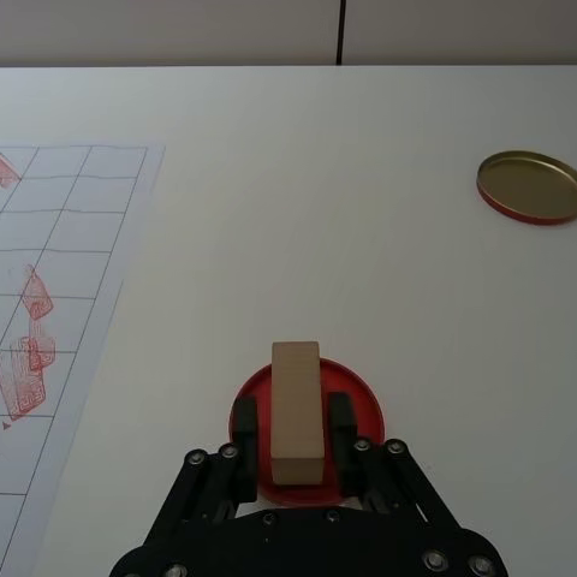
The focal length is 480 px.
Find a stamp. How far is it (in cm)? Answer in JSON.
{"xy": [296, 410], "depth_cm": 16.3}
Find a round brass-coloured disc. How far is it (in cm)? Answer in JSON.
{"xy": [533, 185], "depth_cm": 30.0}
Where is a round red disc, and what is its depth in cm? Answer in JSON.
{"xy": [366, 403], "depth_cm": 19.7}
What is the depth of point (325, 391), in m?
0.198
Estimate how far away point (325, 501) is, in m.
0.168
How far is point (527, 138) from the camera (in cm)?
33.3
